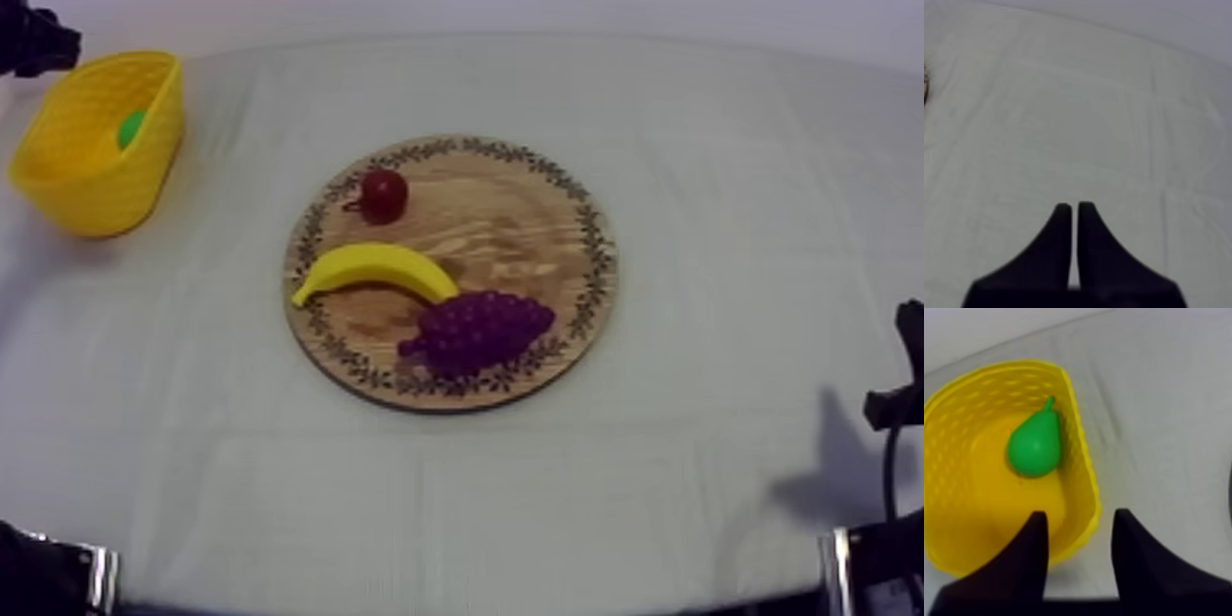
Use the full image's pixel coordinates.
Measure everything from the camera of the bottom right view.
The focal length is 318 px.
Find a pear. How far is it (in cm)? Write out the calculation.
Pixel: (1034, 445)
Edges: (1034, 413), (1034, 476)
Apparent size = 476 - 413 = 63 px
Actual size ~ 7.3 cm
Depth = focal length * actual size / apparent size = 318 * 7.3 / 63 = 36.8 cm
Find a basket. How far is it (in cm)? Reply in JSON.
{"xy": [944, 423], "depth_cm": 36.1}
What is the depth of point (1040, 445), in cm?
35.5
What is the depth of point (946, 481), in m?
0.364
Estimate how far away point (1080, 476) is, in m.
0.319
